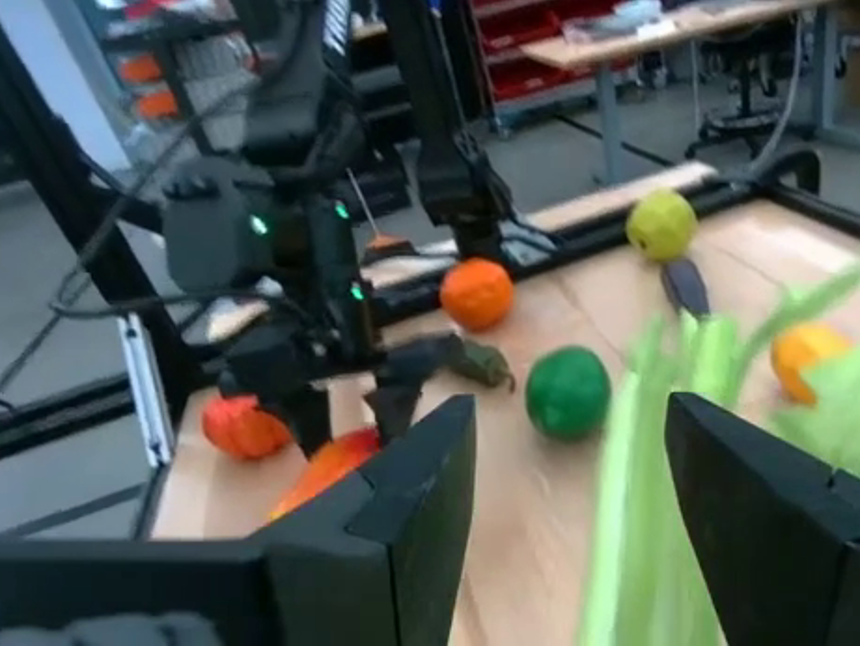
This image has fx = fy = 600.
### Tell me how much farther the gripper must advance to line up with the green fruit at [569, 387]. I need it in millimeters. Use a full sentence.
The approach depth from the fingertips to the green fruit at [569, 387] is about 292 millimeters.

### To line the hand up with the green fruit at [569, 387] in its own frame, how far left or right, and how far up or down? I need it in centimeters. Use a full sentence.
The gripper should go 3.1 centimeters to the right and 14.7 centimeters down.

